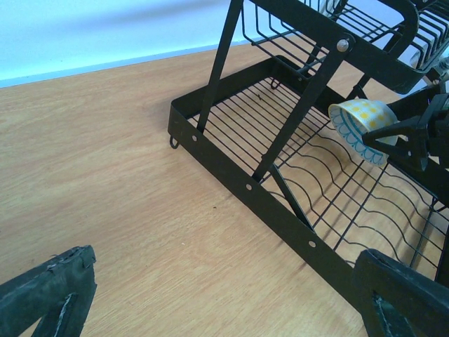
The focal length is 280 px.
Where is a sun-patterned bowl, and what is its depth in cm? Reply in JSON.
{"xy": [354, 117], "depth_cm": 38.2}
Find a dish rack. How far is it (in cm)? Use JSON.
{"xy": [256, 126], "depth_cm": 48.5}
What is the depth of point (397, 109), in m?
0.385
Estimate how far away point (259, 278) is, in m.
0.325
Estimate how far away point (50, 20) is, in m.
0.394
